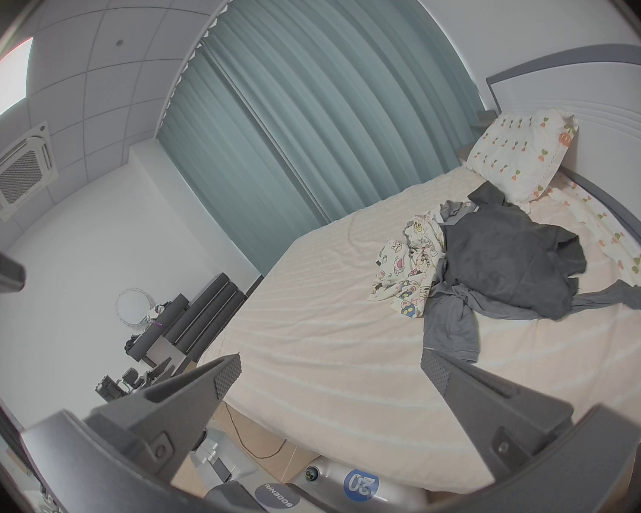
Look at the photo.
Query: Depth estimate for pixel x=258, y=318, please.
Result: 1.01m
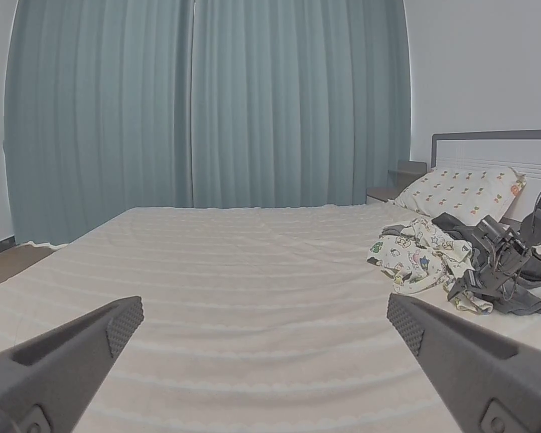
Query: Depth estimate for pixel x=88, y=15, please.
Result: 1.31m
